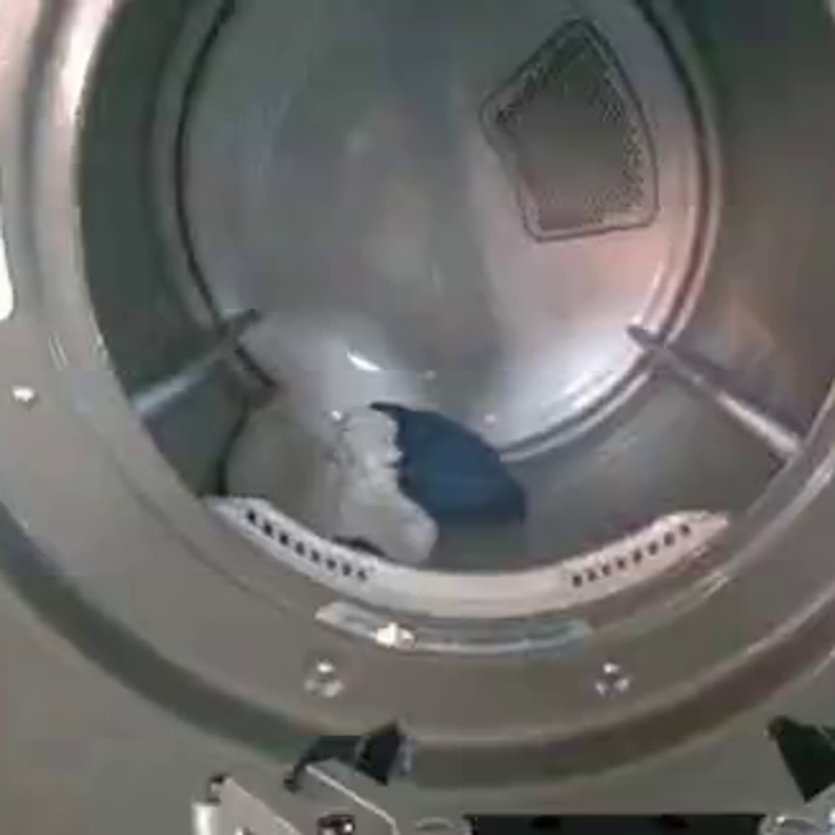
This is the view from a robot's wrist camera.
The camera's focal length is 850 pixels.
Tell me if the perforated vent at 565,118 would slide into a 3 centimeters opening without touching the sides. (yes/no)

yes

